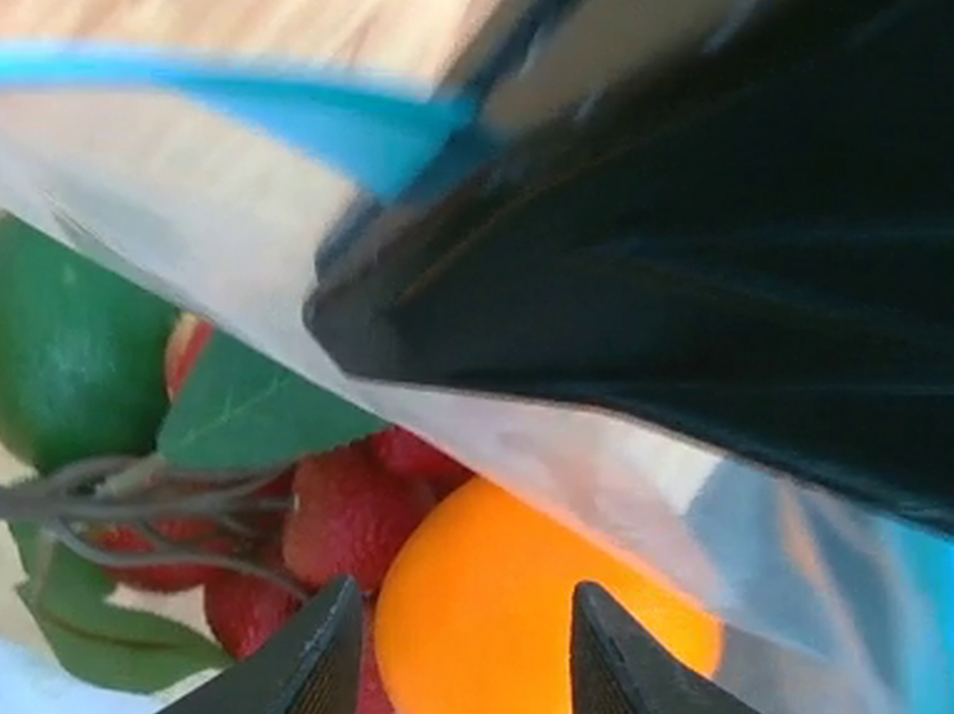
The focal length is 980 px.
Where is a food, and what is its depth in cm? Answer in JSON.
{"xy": [358, 510], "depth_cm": 21.1}
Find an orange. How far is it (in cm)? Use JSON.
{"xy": [473, 607], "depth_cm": 18.3}
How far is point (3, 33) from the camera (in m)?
0.300
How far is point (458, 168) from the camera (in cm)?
6.8
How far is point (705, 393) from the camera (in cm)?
7.6
